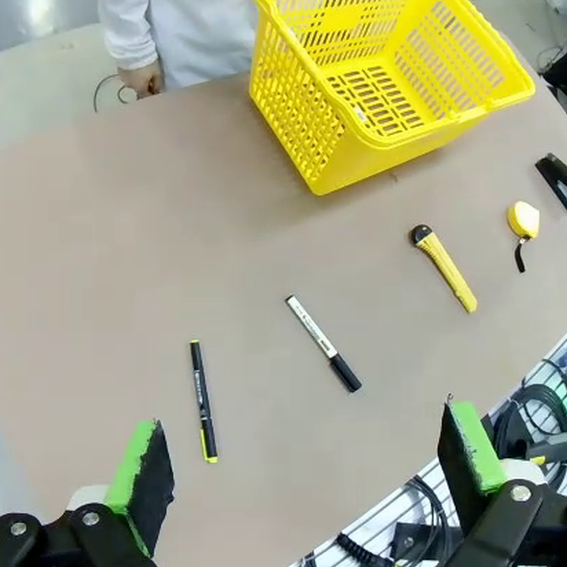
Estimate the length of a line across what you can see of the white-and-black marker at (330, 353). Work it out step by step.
True size ≈ 13.8 cm
Opposite edges: (289, 296), (357, 390)
Size in the image = √((357 - 289)² + (390 - 296)²) = 116 px
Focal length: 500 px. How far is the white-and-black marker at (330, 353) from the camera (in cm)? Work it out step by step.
Distance = focal length × true size / size in the image = 500 × 13.8 / 116 = 59.5 cm
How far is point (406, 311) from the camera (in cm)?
63.7
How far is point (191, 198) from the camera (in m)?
0.602
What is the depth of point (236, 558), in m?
0.476
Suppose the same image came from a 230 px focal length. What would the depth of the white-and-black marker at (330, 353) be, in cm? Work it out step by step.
Distance = focal length × true size / size in the image = 230 × 13.8 / 116 = 27.4 cm
